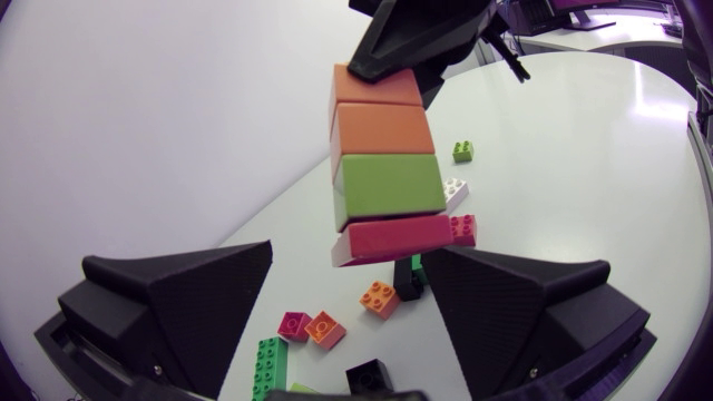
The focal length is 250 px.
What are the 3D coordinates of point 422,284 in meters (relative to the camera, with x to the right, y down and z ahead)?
(0.080, 0.106, 0.237)

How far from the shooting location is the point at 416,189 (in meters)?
0.072

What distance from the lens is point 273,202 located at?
67.0 cm

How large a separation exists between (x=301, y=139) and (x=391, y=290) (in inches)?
21.86

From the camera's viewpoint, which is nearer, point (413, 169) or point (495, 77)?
point (413, 169)

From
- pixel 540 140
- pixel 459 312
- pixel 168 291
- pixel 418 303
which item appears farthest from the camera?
pixel 540 140

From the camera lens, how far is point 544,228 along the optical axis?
8.14 inches

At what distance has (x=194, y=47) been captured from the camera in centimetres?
50.9

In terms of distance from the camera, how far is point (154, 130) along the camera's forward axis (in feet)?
1.633

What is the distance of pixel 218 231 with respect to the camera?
2.057 feet

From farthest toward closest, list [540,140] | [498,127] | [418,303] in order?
[498,127]
[540,140]
[418,303]

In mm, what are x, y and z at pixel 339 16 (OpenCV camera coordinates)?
(-18, -538, 700)

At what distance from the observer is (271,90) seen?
2.114 ft

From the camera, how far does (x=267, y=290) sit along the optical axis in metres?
0.365

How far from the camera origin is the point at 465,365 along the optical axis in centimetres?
6.4

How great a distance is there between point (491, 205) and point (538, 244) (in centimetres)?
9.0

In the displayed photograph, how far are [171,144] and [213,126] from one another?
4.89 inches

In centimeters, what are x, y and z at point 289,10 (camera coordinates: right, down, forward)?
(-16.5, -50.7, 61.6)

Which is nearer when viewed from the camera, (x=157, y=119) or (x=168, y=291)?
(x=168, y=291)

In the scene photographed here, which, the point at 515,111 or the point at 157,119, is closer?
the point at 515,111

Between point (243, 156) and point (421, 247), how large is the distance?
0.646 m

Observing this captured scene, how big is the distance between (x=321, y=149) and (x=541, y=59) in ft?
2.639

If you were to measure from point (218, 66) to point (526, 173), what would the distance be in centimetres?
70.5
